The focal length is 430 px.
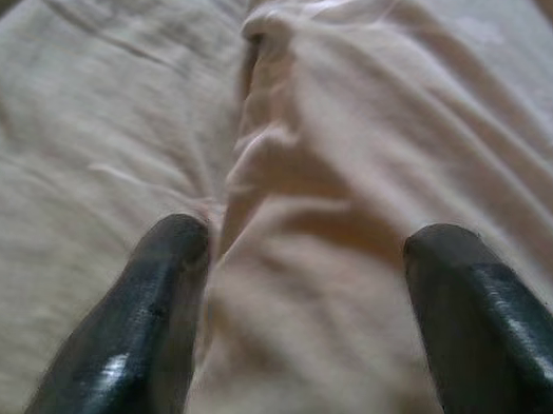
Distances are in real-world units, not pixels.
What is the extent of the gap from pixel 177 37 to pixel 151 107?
0.06m

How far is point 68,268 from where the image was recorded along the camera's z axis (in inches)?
7.61

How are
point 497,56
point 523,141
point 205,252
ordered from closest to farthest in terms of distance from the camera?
point 205,252
point 523,141
point 497,56

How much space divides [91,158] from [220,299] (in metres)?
0.11

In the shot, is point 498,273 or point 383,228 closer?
point 498,273

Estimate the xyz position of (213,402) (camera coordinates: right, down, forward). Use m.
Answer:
(-0.021, 0.067, 0.142)

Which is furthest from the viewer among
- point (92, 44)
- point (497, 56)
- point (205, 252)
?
point (92, 44)

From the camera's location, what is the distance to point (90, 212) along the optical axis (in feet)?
0.68

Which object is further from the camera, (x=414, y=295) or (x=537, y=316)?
(x=414, y=295)

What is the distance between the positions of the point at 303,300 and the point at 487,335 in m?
0.07

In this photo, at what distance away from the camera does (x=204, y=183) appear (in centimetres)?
23.2

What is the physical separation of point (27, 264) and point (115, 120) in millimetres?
88

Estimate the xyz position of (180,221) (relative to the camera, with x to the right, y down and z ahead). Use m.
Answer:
(-0.023, 0.004, 0.102)

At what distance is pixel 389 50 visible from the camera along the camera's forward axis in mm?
163

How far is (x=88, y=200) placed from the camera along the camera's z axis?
209 mm

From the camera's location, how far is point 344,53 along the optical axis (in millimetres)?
161

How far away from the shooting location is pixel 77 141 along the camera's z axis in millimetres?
220

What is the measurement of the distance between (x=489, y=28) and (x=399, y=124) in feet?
0.27

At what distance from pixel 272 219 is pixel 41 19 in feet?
0.63

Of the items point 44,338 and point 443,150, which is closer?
point 443,150

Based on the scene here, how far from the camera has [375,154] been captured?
141mm

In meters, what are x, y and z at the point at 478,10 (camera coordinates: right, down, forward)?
(0.092, -0.090, 0.194)

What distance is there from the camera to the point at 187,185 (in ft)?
0.75
